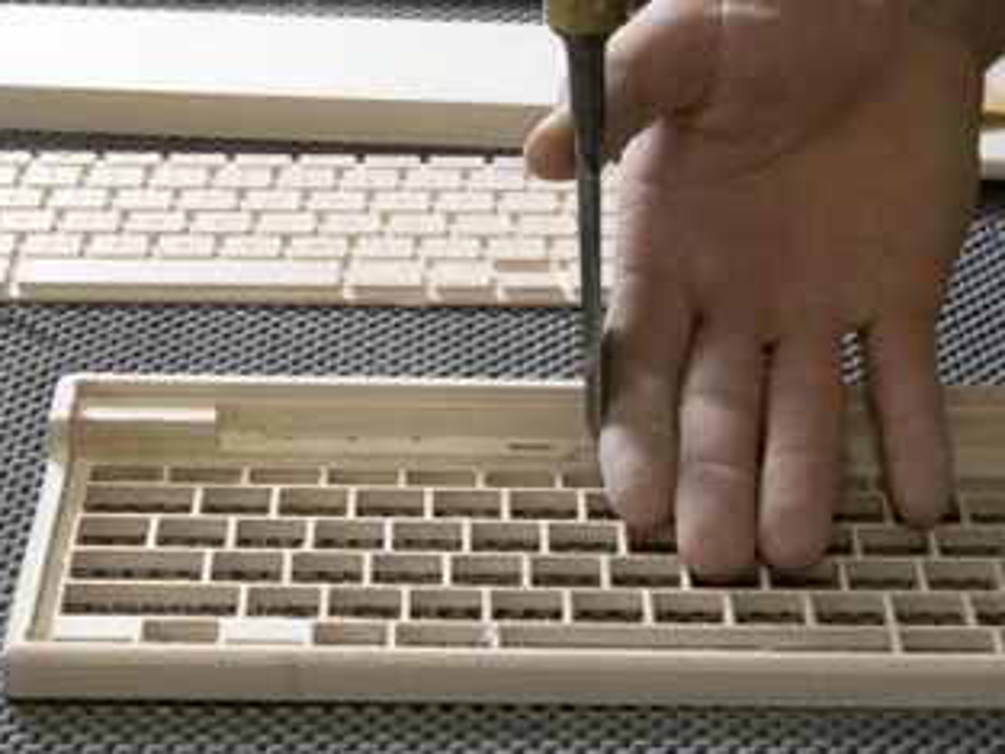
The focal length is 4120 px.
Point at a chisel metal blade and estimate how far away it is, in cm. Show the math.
Location: (589, 206)
Endpoints: (585, 36), (595, 434)
Apparent span = √((595 - 585)² + (434 - 36)²) = 398 px
True span ≈ 10.3 cm
Distance = focal length × true span / apparent span = 4120 × 10.3 / 398 = 106.6 cm
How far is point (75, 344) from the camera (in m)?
1.134
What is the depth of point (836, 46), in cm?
118.7
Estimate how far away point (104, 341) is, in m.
1.135
